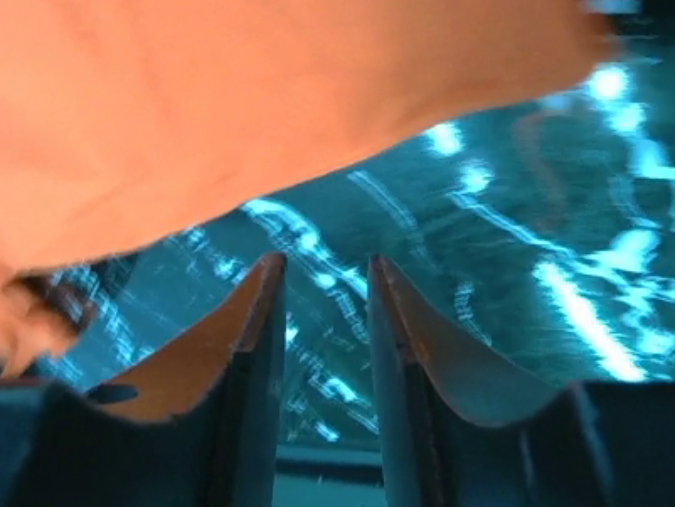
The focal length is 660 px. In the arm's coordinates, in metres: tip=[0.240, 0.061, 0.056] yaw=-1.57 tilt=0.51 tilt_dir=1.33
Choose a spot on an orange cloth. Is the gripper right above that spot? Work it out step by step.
Orange cloth: pixel (103, 9)
Spot straight below the gripper: (413, 144)
Offset right in the picture ≈ -0.097 m
Offset up in the picture ≈ 0.021 m
Picture right, in the arm's axes = (cos(yaw), sin(yaw)) = (cos(-1.57), sin(-1.57)) = (0.001, -1.000)
Picture up, in the arm's axes = (-sin(yaw), cos(yaw)) = (1.000, 0.001)
Move = offset right · picture right + offset up · picture up = -0.097 · (0.001, -1.000) + 0.021 · (1.000, 0.001) = (0.021, 0.097) m
New position = tip + move = (0.240, 0.061) + (0.021, 0.097) = (0.261, 0.158) m
Distance to move = √(0.021² + 0.097²) = 0.099 m
Lined up (within 0.02 m)? 0.099 ≥ 0.02, so no
